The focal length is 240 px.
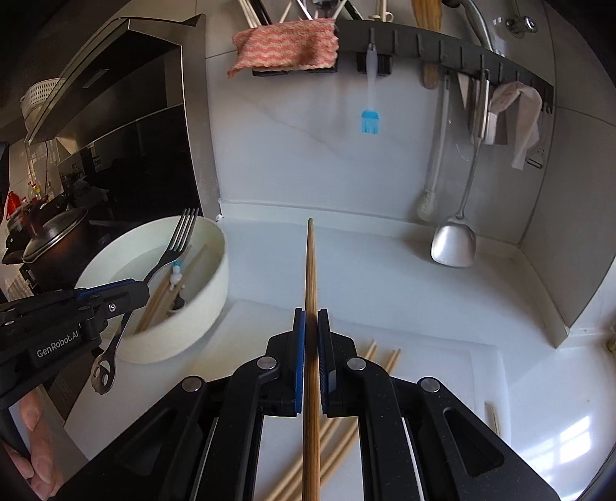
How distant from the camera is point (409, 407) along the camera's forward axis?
0.203 feet

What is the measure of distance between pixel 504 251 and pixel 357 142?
0.425 metres

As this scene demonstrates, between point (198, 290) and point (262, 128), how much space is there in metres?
0.335

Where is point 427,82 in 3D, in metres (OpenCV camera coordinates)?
(0.208, -0.318, 0.287)

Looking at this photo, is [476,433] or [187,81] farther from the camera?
[187,81]

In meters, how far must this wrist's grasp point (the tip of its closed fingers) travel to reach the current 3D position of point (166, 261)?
0.134

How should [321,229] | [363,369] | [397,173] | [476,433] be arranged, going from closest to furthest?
1. [476,433]
2. [363,369]
3. [397,173]
4. [321,229]

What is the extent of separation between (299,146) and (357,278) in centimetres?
27.8

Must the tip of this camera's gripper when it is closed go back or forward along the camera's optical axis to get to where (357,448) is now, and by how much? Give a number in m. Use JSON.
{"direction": "forward", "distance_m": 0.044}

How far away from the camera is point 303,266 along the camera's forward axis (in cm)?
40.5

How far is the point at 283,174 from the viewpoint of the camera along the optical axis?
0.475 meters

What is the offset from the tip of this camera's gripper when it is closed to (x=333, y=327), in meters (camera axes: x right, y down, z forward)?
(0.030, 0.046, 0.166)

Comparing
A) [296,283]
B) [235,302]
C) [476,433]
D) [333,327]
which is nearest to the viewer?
[476,433]

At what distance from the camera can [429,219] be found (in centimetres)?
43.4

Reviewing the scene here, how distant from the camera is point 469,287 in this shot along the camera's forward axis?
1.183ft

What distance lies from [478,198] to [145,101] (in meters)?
0.742

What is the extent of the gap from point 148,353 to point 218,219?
0.391 m

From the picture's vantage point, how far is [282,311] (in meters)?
0.316

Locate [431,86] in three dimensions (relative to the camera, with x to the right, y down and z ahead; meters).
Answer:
(0.216, -0.312, 0.292)

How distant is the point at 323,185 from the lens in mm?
470

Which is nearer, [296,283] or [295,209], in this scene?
[296,283]

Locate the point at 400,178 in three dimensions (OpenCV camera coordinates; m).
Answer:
(0.178, -0.165, 0.421)

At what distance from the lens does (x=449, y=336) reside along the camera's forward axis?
28.2 cm

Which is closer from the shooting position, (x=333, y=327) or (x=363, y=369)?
(x=363, y=369)

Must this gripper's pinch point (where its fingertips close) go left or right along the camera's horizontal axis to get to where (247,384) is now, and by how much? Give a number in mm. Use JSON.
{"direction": "left", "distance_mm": 21}

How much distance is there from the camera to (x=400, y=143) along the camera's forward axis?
38.0 centimetres

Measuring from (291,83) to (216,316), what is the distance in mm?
427
